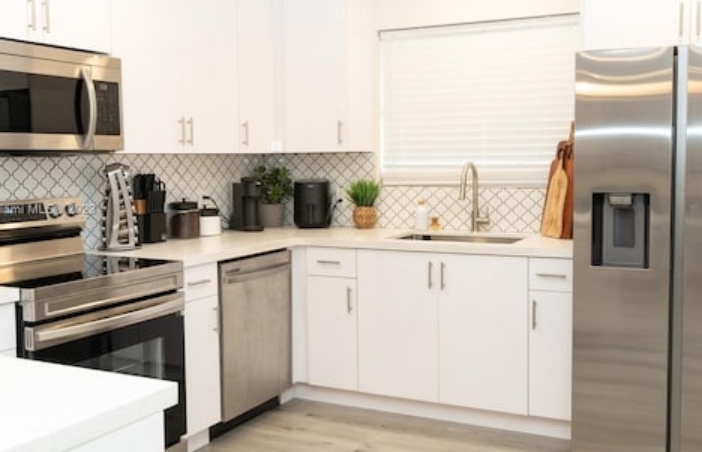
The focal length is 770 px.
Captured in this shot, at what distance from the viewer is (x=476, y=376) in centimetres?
363

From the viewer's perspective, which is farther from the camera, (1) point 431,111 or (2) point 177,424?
(1) point 431,111

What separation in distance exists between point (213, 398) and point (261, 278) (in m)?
0.62

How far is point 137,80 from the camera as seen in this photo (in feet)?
11.2

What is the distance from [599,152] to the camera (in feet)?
10.1

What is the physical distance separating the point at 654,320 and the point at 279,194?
2313 millimetres

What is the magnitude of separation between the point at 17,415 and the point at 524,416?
284cm

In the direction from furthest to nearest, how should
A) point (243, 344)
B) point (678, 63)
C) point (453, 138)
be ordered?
point (453, 138)
point (243, 344)
point (678, 63)

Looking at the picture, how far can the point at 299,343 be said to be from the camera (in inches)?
160

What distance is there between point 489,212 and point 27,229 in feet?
7.58

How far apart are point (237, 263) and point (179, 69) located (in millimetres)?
953

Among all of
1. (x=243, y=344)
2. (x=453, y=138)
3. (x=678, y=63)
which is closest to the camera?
(x=678, y=63)

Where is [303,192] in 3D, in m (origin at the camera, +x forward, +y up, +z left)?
(4.37, 0.19, 0.27)

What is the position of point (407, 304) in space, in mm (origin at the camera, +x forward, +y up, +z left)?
(3762, -383, -277)

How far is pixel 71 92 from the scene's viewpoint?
3.03 m

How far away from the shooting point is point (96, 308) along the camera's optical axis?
2.83m

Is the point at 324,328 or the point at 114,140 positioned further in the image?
the point at 324,328

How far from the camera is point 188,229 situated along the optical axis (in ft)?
13.1

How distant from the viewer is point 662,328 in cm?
300

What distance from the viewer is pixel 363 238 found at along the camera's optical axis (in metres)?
3.93

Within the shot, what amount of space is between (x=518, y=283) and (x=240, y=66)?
183 cm

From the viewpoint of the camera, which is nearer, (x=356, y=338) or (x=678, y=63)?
(x=678, y=63)

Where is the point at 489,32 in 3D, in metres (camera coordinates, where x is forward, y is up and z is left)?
(4.18, 1.06, -0.76)
